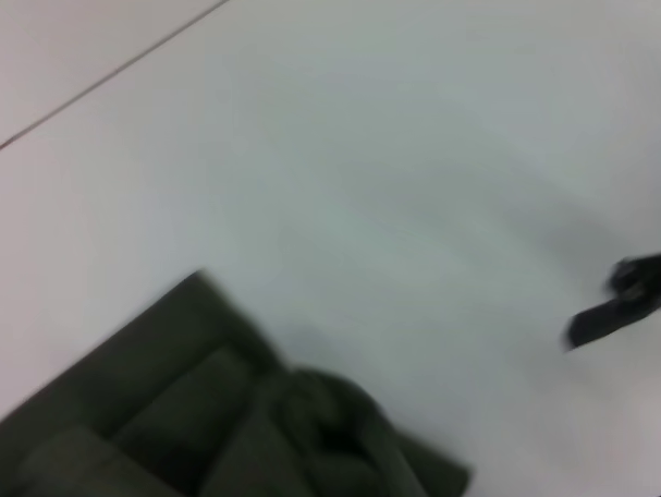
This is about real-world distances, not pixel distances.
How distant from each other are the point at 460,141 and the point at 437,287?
0.349ft

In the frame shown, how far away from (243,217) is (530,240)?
0.172 meters

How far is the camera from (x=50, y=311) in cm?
33.1

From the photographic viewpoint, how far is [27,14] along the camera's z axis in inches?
16.13

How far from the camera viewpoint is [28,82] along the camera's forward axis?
38.9 centimetres

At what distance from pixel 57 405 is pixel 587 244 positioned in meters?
0.308

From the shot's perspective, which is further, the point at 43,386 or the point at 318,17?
the point at 318,17

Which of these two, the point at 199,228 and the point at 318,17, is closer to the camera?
the point at 199,228

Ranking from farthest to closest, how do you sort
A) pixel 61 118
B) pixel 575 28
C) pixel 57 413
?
pixel 575 28, pixel 61 118, pixel 57 413

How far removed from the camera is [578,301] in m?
0.388

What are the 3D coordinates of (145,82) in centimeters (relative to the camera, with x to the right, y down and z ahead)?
(-11.2, -10.1, 40.3)

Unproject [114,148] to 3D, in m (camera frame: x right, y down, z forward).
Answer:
(-0.123, -0.057, 0.379)

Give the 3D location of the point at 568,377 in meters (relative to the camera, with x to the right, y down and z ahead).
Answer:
(0.129, 0.070, 0.365)

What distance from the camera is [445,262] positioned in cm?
38.2

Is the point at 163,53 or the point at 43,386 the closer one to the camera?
the point at 43,386

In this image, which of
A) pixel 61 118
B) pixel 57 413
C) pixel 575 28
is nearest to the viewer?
pixel 57 413

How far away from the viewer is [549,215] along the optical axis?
1.350ft

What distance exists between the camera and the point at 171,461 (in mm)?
300

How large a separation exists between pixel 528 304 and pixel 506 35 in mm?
205

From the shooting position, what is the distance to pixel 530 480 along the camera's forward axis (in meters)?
0.336

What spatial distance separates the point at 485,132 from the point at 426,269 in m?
0.112

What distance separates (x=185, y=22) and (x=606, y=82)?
0.289 meters

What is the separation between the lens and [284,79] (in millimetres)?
423
